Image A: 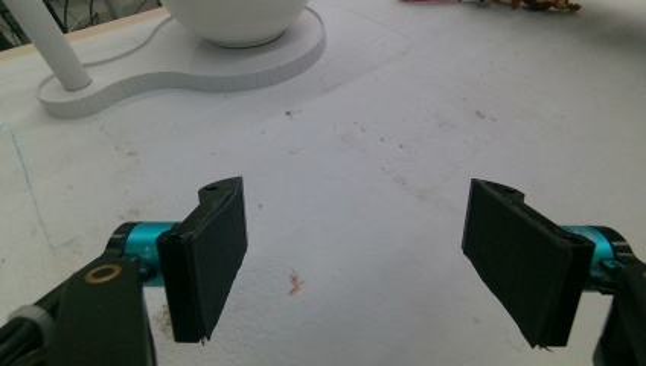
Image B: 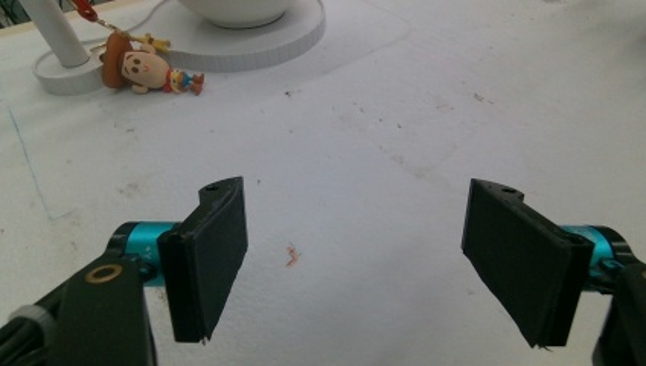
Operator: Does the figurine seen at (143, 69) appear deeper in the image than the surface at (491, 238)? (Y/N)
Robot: Y
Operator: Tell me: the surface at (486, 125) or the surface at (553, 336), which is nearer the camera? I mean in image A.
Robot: surface at (553, 336)
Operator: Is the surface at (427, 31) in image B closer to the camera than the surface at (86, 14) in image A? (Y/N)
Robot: Y
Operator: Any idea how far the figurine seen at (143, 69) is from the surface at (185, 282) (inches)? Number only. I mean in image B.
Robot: 9.2
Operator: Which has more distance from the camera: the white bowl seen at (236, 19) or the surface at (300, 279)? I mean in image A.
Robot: white bowl seen at (236, 19)
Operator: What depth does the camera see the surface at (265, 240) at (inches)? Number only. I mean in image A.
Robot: 7.2
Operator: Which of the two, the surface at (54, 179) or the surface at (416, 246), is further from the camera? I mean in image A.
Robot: surface at (54, 179)
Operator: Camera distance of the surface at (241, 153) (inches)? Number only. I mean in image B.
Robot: 8.6
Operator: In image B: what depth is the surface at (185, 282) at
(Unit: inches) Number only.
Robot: 2.8
